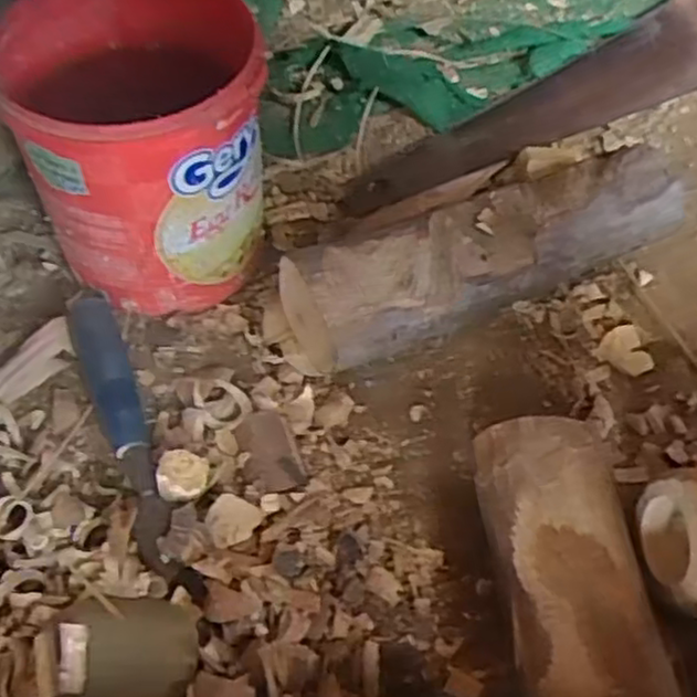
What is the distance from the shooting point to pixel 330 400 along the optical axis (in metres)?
0.473

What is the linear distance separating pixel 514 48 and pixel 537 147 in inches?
5.51

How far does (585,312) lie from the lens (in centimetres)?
52.3

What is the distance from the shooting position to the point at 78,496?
42.4cm

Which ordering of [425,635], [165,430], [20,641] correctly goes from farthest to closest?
1. [165,430]
2. [425,635]
3. [20,641]

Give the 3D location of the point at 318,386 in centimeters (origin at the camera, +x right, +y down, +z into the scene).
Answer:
(-1.8, 2.3, 48.2)

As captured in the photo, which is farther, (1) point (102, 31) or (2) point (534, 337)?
(2) point (534, 337)

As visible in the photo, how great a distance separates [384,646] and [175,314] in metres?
0.234

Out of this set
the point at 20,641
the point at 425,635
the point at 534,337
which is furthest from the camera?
the point at 534,337

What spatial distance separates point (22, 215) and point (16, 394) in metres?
0.150

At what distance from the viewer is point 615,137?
2.112 feet

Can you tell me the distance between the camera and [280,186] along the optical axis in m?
0.571

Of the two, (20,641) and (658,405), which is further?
(658,405)

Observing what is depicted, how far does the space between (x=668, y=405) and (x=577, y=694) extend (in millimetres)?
206

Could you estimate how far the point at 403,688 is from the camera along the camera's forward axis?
38.9cm

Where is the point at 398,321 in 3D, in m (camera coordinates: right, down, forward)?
(0.028, -0.015, 0.455)

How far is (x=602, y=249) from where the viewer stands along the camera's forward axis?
1.682 ft

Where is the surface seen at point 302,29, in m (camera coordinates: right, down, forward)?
(-0.040, -0.275, 0.682)

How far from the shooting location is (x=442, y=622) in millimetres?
406

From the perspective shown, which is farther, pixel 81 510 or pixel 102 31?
pixel 102 31

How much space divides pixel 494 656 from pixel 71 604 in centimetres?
20.5

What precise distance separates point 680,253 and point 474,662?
1.077 feet

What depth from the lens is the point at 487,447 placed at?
41.8cm
